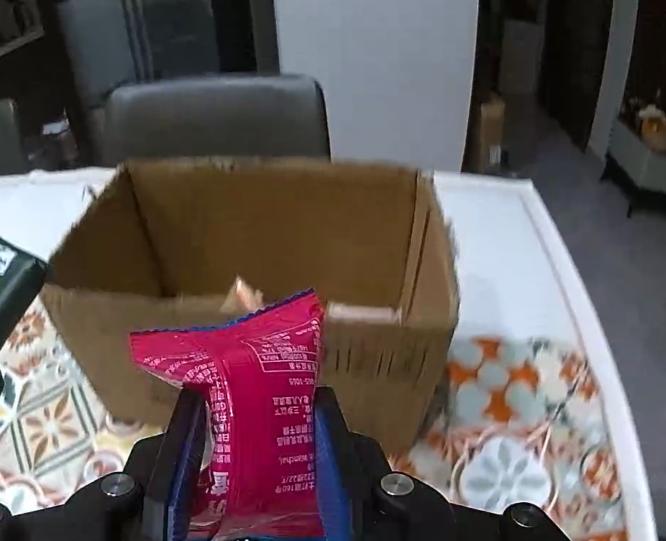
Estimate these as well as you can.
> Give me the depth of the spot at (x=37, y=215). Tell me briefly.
0.54 m or so.
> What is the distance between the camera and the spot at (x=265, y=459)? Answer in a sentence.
It's 0.10 m away.
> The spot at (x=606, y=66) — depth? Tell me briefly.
2.01 m or so.
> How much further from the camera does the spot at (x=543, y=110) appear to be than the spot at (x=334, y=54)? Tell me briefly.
1.73 m more distance.
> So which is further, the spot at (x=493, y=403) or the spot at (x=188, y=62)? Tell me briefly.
The spot at (x=188, y=62).
